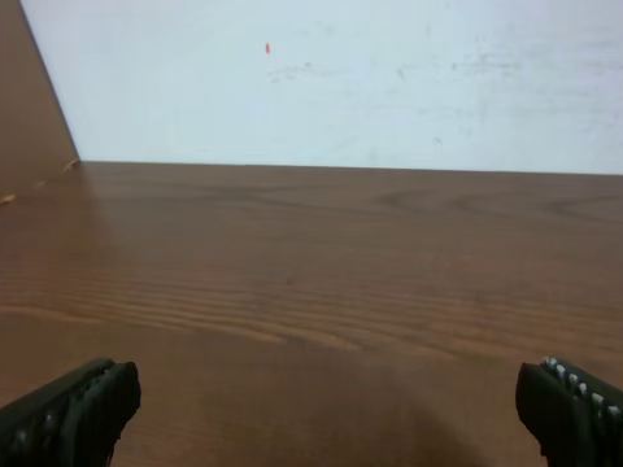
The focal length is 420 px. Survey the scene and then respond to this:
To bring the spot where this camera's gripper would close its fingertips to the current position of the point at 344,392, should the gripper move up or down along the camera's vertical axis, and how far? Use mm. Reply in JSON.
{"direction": "down", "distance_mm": 77}

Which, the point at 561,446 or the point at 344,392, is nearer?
the point at 561,446

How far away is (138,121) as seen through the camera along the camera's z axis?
67.0 cm

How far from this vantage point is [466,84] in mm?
537

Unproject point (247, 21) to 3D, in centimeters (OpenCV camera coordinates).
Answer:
(-8.4, -28.0, 55.9)

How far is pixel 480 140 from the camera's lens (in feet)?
1.862

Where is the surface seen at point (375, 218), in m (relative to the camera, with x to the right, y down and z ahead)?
(0.076, -0.018, 0.495)

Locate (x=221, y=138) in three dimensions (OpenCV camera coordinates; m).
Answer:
(-0.137, -0.146, 0.654)

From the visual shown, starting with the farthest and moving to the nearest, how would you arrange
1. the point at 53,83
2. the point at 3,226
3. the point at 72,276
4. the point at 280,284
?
the point at 53,83
the point at 3,226
the point at 72,276
the point at 280,284

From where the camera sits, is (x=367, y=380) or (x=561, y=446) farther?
(x=367, y=380)

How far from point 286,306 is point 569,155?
1.462ft

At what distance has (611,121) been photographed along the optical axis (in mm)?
518

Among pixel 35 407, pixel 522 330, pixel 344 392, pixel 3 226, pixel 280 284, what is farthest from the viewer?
pixel 3 226

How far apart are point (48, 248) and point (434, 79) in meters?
0.509

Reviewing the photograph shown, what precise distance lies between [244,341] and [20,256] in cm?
30.8

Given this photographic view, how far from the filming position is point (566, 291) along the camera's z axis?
36.2 cm

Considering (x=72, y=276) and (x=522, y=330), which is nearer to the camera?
(x=522, y=330)

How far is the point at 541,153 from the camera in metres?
0.558

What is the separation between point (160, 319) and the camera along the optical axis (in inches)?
14.57

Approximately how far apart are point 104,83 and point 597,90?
2.255ft

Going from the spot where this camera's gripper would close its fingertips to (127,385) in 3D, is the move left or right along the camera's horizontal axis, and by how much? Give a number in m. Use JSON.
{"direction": "left", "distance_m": 0.043}

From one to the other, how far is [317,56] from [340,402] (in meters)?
0.447

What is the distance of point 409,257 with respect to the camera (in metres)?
0.423

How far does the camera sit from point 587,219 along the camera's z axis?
0.459 metres

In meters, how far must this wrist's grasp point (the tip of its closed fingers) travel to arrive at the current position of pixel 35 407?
0.055

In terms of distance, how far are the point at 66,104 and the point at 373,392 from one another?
26.00 inches

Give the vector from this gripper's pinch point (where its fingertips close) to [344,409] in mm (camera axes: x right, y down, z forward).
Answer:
(19, 84, 186)
